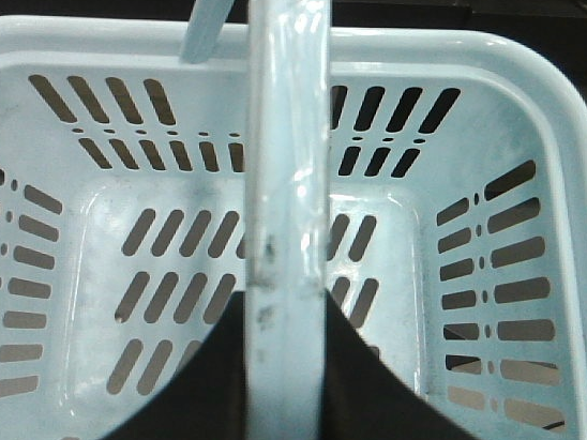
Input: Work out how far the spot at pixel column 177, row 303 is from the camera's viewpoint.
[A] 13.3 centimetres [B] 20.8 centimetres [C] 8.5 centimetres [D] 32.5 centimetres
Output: [D] 32.5 centimetres
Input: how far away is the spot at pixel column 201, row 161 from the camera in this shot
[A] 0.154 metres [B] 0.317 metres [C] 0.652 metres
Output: [B] 0.317 metres
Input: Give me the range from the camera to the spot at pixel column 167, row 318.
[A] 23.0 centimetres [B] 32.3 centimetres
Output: [B] 32.3 centimetres
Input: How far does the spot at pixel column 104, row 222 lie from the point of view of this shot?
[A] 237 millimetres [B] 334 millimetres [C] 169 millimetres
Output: [B] 334 millimetres
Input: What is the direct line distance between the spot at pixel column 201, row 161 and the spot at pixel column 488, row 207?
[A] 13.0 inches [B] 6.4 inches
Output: [B] 6.4 inches
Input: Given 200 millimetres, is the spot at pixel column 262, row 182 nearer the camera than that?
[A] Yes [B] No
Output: [A] Yes
